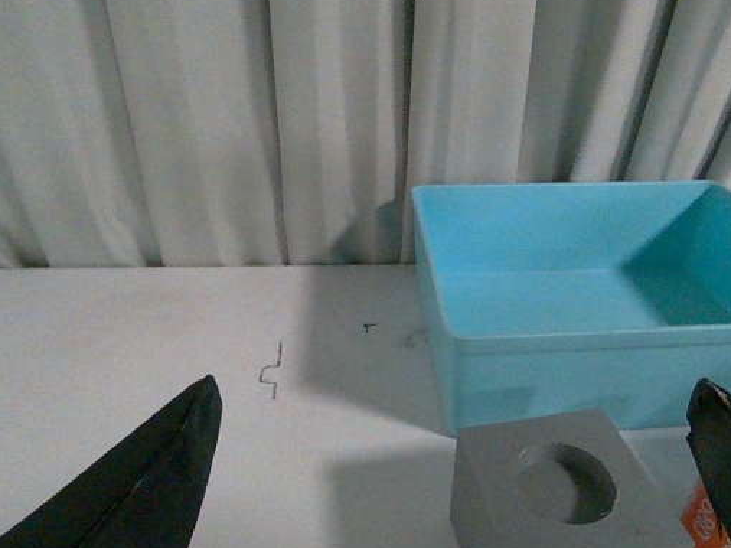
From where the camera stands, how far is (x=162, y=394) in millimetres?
470

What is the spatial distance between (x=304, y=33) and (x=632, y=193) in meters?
0.351

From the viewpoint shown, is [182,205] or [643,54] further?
[182,205]

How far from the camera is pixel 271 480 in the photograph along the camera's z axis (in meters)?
0.396

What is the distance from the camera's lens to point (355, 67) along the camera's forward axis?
0.499m

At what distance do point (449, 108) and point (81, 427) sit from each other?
396mm

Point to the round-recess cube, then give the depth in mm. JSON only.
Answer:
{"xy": [564, 506], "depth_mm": 294}

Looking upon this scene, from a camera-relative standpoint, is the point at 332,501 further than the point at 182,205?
No

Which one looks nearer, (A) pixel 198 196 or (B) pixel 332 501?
(B) pixel 332 501

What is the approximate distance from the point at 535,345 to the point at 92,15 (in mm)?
443

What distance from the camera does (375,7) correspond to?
47.1 cm

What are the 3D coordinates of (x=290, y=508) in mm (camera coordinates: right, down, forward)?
(-48, 152, 378)

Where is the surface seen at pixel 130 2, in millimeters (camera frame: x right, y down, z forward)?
(-190, -220, 467)

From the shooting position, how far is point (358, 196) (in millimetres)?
576

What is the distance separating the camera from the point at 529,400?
15.43 inches

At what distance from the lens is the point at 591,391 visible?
39.0 cm

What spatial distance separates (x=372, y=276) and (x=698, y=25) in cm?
37.8

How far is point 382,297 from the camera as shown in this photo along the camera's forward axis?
574mm
